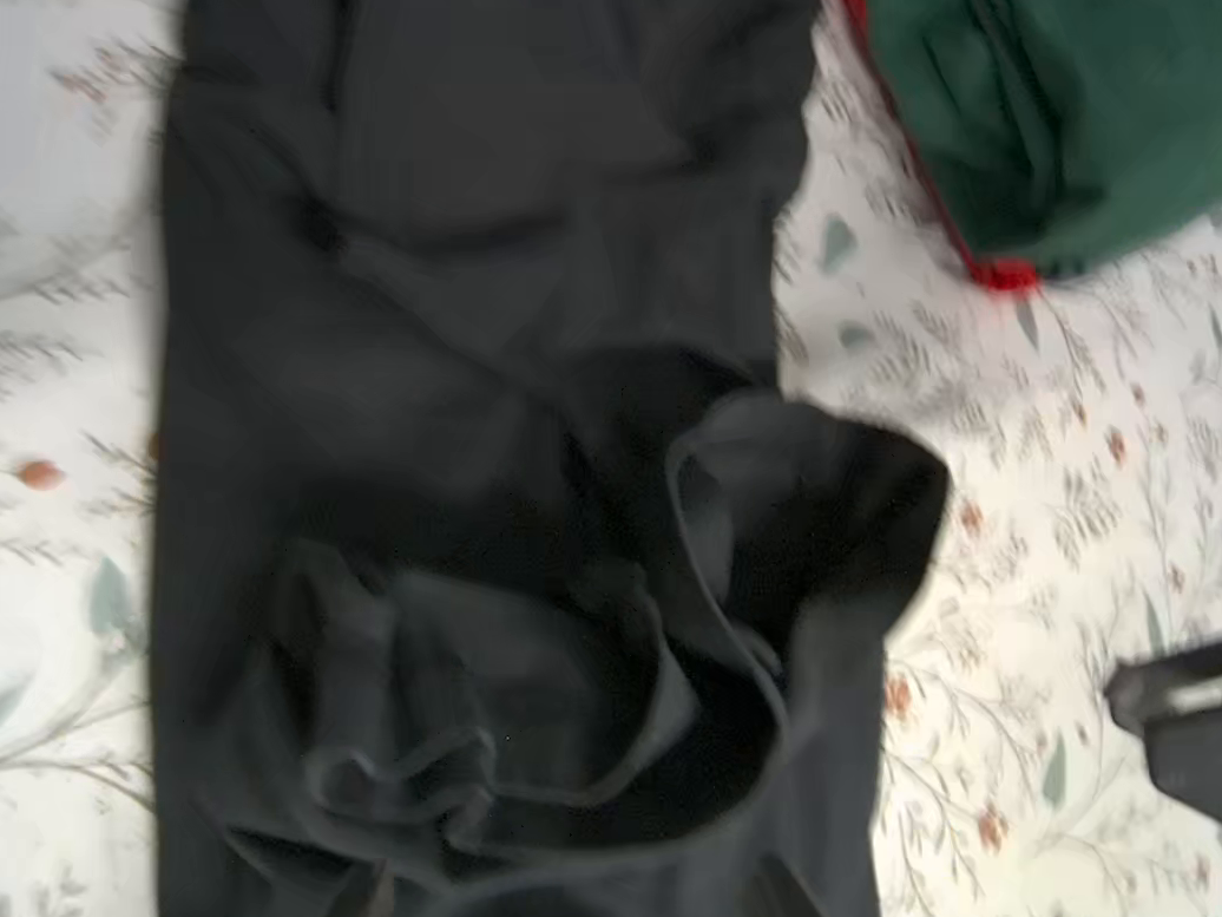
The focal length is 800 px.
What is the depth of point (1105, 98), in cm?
32.0
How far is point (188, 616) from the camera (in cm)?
21.2
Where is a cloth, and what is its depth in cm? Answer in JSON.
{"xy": [552, 444], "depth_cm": 26.1}
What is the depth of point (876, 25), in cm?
34.9
